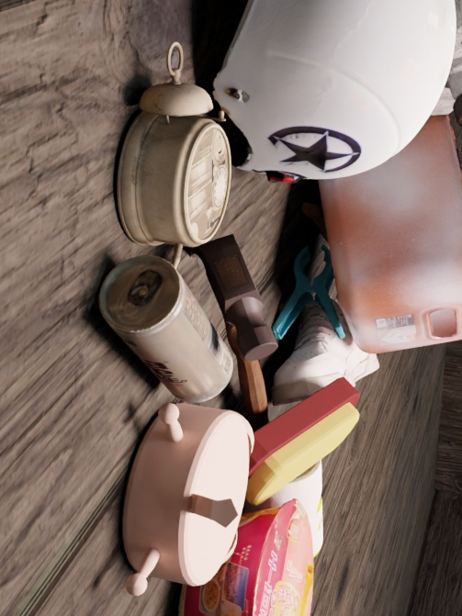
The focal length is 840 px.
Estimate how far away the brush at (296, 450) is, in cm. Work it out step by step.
Edge pixels: (249, 477), (359, 395)
True size across the view: about 13.0 cm
Size in pixels = sqrt((359 - 249)^2 + (477 - 395)^2) = 137 px
Depth = focal length * true size / size in pixels = 840 * 13.0 / 137 = 79.7 cm
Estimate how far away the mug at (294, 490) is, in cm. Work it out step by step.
Edge pixels: (317, 461), (317, 555)
True size across the view: about 9.7 cm
Size in pixels = 555 - 461 = 94 px
Depth = focal length * true size / size in pixels = 840 * 9.7 / 94 = 86.7 cm
